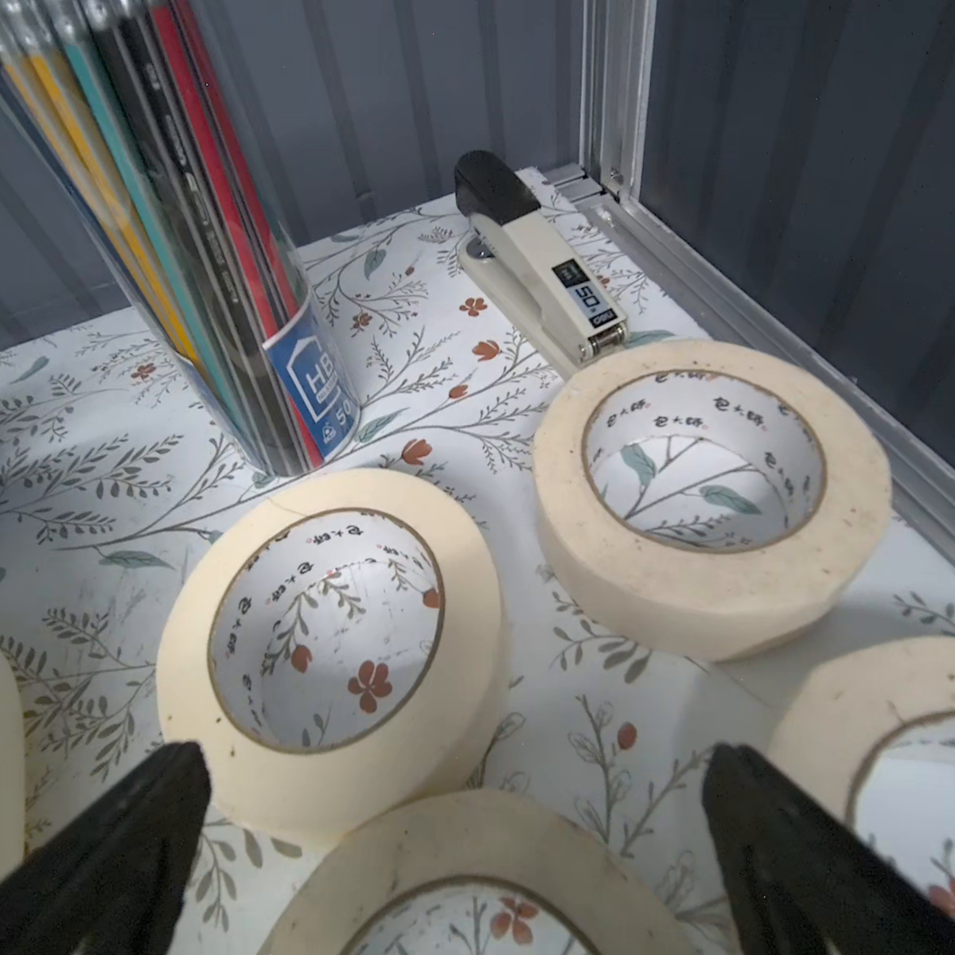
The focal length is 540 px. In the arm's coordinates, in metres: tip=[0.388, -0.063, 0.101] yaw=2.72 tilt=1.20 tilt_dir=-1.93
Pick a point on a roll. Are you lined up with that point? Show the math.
Roll: at (709, 472)
Going straight down, the gripper lands at: (498, 838)
Error right in the picture ≈ 0.092 m
Error up in the picture ≈ 0.131 m
Picture right, in the arm's axes = (cos(yaw), sin(yaw)) = (cos(2.72), sin(2.72)) = (-0.912, 0.409)
Picture up, in the arm's axes = (-sin(yaw), cos(yaw)) = (-0.409, -0.912)
Move = error right * picture right + error up * picture up = 0.092 * (-0.912, 0.409) + 0.131 * (-0.409, -0.912) = (-0.137, -0.082) m
Target = tip + move = (0.388, -0.063) + (-0.137, -0.082) = (0.251, -0.145) m
Distance to move = sqrt((-0.137)^2 + (-0.082)^2) = 0.160 m
Lined up (within 0.02 m)? 0.160 >= 0.02, so no
